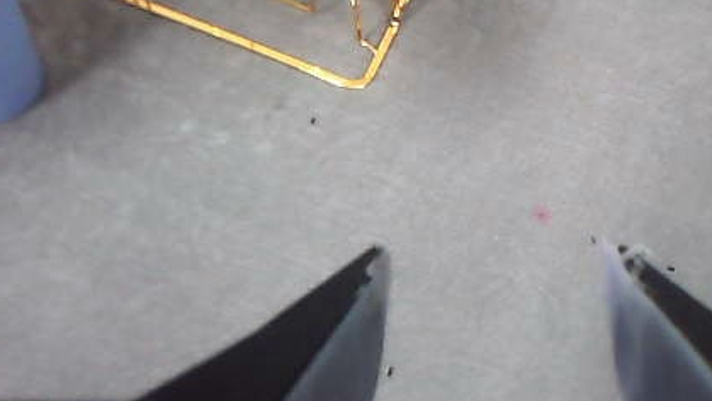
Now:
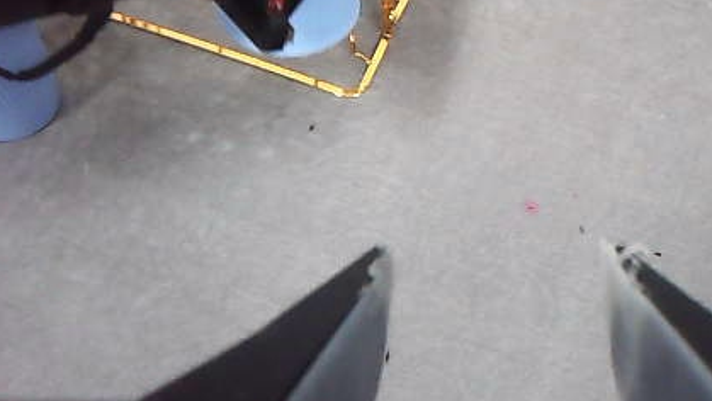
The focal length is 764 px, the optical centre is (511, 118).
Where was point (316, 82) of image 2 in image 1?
[319, 71]
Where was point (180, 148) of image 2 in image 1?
[174, 139]
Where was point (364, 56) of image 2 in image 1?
[370, 45]
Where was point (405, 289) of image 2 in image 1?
[409, 299]
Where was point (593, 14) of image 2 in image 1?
[611, 7]
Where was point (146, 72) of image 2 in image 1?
[136, 53]
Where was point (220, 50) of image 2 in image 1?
[215, 31]
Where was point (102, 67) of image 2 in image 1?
[89, 45]
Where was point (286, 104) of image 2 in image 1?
[286, 94]
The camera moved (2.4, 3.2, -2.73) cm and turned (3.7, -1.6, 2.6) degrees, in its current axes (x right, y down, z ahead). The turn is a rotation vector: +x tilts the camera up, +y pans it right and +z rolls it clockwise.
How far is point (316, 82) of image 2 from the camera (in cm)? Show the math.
In image 1: (319, 71)
Lens distortion: small
Without the rotation = (319, 71) rotated by (-3.7, 1.6, -2.6) degrees = (341, 129)
Shift in y = 129 − 82 = 47 px
Pixels from centre = 129 − 118 = 11 px
Depth = (focal length × move down − pixels from centre × move ahead) ÷ shift = (764 × 3.2 − 11 × (-2.73)) ÷ 47 = (2444.8 − (-30.03)) ÷ 47 = 2474.83 ÷ 47 = 52.7 cm
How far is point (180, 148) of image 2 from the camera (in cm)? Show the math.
In image 1: (174, 139)
Lens distortion: small
Without the rotation = (174, 139) rotated by (-3.7, 1.6, -2.6) degrees = (200, 203)
Shift in y = 203 − 148 = 55 px
Pixels from centre = 203 − 118 = 85 px
Depth = (focal length × move down − pixels from centre × move ahead) ÷ shift = (764 × 3.2 − 85 × (-2.73)) ÷ 55 = (2444.8 − (-232.05)) ÷ 55 = 2676.85 ÷ 55 = 48.7 cm
